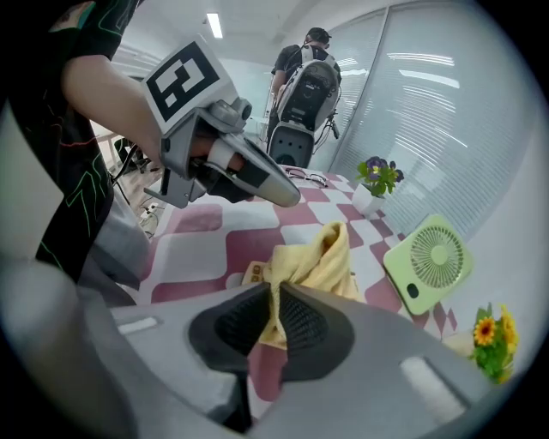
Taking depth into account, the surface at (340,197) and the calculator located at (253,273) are 33.4 cm apart.
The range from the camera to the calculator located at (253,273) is 13.0 cm.
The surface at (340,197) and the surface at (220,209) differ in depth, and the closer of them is the surface at (220,209).
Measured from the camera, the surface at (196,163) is 11.4 cm away.
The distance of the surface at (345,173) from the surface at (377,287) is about 103.5 cm.
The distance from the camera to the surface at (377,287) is 16.3 cm.
